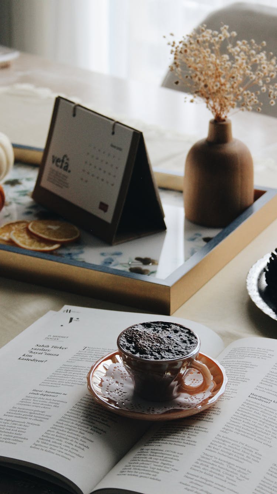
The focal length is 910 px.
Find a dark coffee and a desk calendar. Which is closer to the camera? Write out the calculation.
Dark coffee: pixel (157, 340), depth ≈ 76.8 cm
Desk calendar: pixel (98, 175), depth ≈ 110.0 cm
Comparison: 76.8 < 110.0
Closer to the camera: dark coffee
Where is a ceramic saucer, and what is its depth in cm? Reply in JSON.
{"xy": [135, 406], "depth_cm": 76.3}
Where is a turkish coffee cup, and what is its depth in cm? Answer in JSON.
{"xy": [162, 359], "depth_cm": 74.6}
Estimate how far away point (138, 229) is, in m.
1.09
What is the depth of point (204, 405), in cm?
75.4
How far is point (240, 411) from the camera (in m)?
0.76
